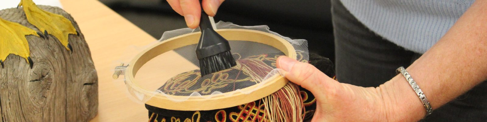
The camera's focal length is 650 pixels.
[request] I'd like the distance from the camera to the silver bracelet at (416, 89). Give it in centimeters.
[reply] 68.6 centimeters
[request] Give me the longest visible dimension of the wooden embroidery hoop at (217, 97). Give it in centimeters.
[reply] 17.8 centimeters
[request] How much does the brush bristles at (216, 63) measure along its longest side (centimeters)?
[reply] 4.0 centimeters
